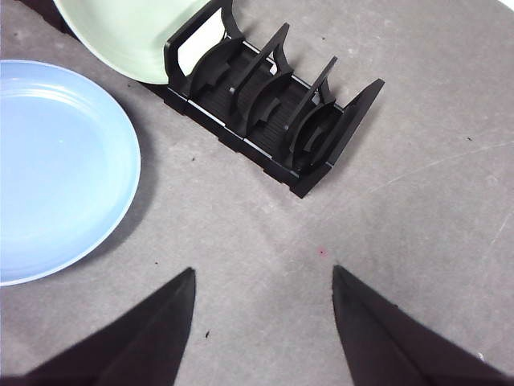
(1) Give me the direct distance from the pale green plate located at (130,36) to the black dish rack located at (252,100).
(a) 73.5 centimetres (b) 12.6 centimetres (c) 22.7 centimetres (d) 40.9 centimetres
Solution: b
